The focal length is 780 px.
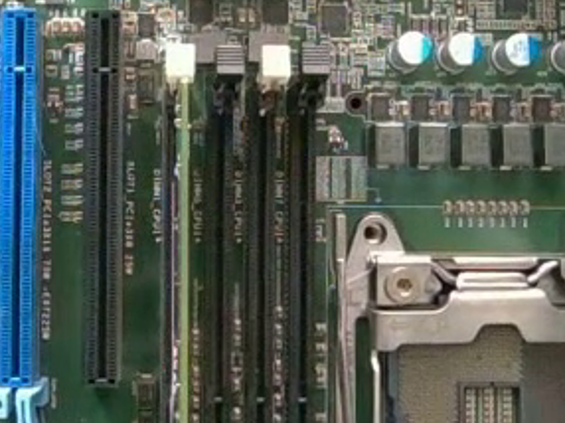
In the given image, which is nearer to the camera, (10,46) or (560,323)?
(10,46)

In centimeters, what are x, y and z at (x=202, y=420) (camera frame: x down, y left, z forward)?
(5.1, 2.0, 19.3)

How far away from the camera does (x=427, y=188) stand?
20.6 cm

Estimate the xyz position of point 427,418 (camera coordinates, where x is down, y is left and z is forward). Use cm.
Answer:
(5.1, -3.5, 20.3)

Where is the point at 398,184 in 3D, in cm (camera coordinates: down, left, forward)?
(-0.7, -2.8, 20.5)

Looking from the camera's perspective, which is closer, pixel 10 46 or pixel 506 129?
pixel 10 46

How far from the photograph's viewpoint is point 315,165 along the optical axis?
0.200m

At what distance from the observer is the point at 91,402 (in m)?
0.191

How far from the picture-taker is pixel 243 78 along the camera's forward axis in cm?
18.9

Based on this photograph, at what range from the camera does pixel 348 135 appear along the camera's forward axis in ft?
0.665

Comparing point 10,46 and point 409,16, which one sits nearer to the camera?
point 10,46

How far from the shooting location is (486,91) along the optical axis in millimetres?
209

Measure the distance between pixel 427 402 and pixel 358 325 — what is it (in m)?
0.026

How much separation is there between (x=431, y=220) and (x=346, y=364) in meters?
0.042

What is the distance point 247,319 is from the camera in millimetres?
196

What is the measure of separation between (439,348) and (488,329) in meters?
0.013

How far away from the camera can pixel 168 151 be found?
194mm

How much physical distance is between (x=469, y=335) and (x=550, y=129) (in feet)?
0.180

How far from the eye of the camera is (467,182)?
0.682ft

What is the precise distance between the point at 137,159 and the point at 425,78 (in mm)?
76
